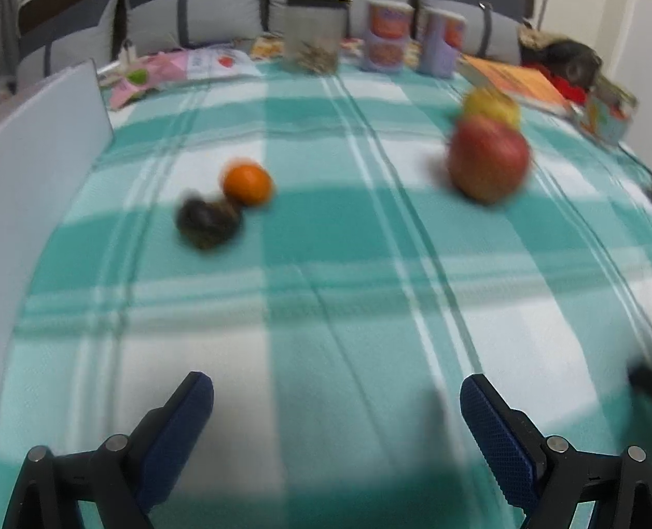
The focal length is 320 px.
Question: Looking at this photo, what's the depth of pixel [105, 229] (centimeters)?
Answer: 18.6 cm.

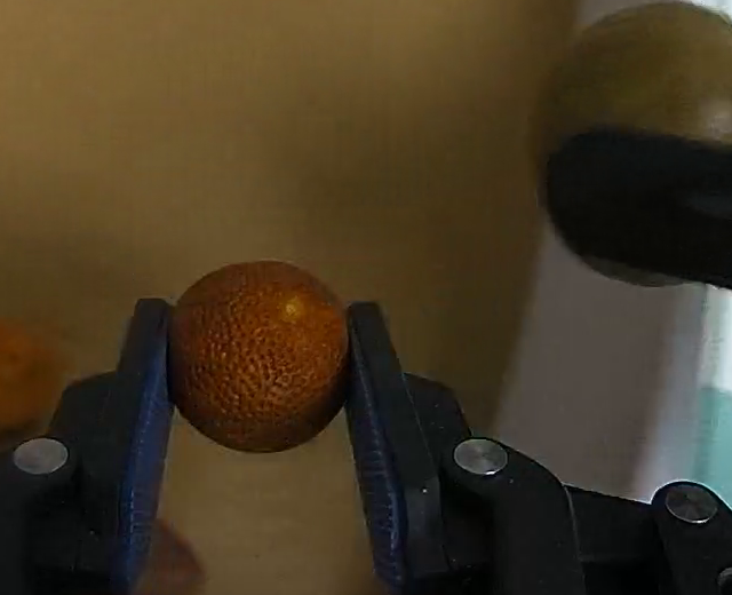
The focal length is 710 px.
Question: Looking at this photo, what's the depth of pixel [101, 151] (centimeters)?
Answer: 22.9 cm.

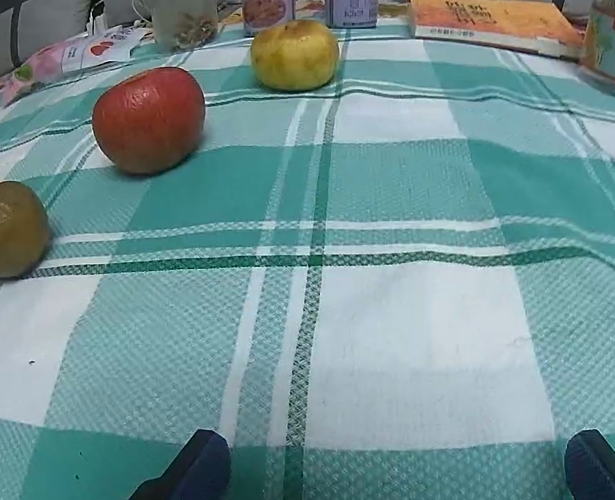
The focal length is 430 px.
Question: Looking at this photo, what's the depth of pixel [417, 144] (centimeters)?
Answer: 23.8 cm.

